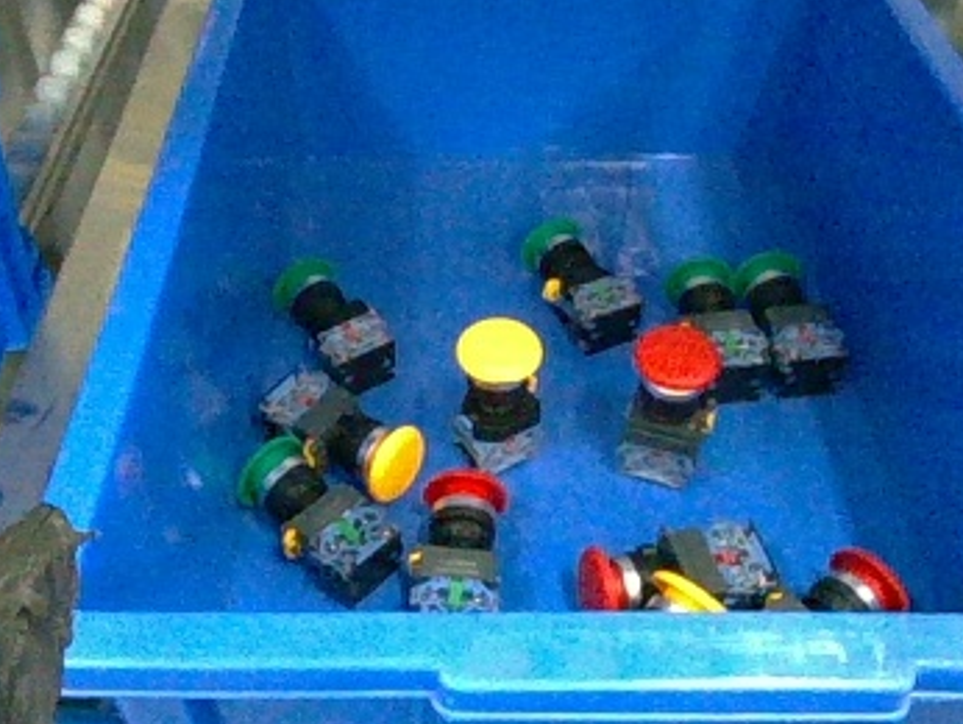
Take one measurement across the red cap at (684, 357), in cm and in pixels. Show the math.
Actual size ≈ 4.0 cm
Edges: (635, 357), (719, 357)
Size in the image = 719 - 635 = 84 px
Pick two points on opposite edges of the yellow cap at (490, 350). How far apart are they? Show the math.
Actual size ≈ 4.0 cm
Edges: (457, 350), (541, 350)
Size in the image = 541 - 457 = 84 px
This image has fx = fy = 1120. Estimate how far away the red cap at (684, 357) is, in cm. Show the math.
Depth = focal length · actual size / size in the image = 1120 · 4.0 / 84 = 53.3 cm
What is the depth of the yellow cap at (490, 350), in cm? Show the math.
Depth = focal length · actual size / size in the image = 1120 · 4.0 / 84 = 53.3 cm
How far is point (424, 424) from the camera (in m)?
0.573
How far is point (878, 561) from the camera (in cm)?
46.6
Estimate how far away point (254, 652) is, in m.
0.302
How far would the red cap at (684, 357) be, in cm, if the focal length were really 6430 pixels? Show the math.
Depth = focal length · actual size / size in the image = 6430 · 4.0 / 84 = 306.2 cm
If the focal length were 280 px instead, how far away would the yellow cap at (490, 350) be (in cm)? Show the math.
Depth = focal length · actual size / size in the image = 280 · 4.0 / 84 = 13.3 cm
